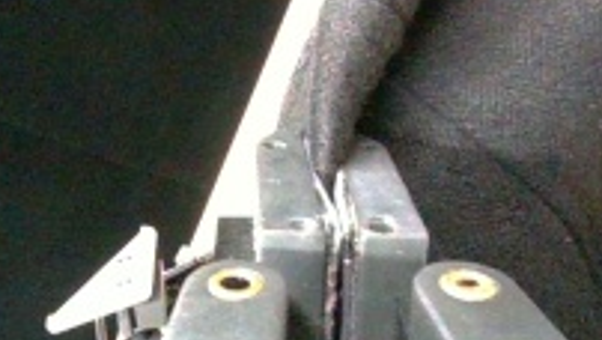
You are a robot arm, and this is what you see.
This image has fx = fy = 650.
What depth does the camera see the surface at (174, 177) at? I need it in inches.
Depth: 52.9 in.

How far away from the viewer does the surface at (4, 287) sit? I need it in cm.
Looks like 123.2 cm.

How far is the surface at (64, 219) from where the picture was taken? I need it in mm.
Roughly 1249 mm.

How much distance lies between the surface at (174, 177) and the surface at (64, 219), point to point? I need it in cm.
I get 23.6 cm.

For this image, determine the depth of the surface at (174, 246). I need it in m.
It's about 1.401 m away.

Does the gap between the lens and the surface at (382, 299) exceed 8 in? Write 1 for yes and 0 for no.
0

